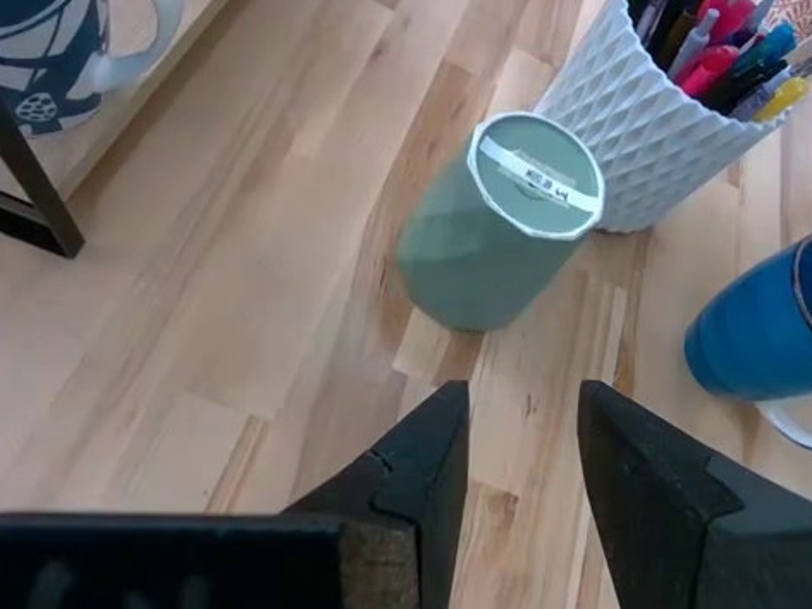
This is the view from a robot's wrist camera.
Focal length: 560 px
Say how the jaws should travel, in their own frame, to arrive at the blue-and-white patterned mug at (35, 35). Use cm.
15.9 centimeters to the left, 7.9 centimeters up, 10.7 centimeters forward.
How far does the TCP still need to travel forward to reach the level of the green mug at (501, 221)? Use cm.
Approximately 14.2 centimeters.
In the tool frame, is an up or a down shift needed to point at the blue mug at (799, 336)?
Down.
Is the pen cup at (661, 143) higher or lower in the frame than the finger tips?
Higher.
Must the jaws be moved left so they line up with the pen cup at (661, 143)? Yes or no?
No.
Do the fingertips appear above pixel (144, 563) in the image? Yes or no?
Yes.
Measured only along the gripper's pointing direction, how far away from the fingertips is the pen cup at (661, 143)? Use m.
Approximately 0.220 meters.
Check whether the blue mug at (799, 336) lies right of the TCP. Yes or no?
Yes.
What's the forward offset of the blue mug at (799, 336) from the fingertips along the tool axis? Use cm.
Approximately 16.8 centimeters.
